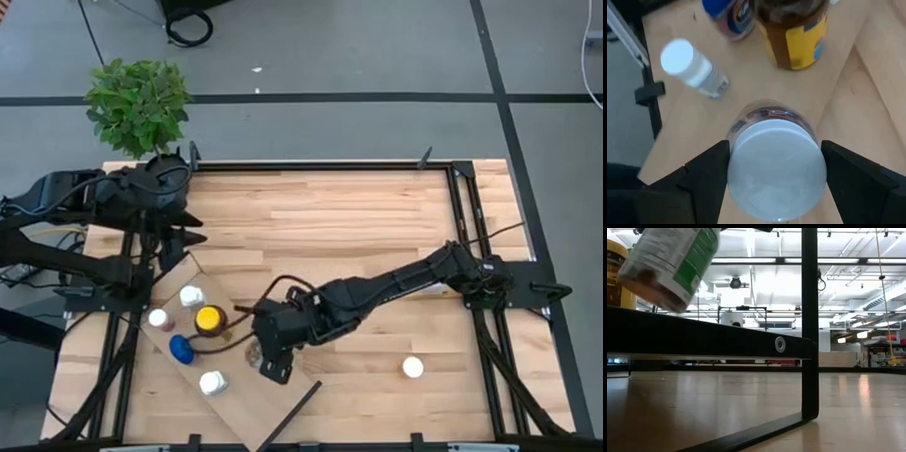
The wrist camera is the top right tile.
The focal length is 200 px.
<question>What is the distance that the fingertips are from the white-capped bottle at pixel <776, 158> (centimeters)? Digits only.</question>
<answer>1.4</answer>
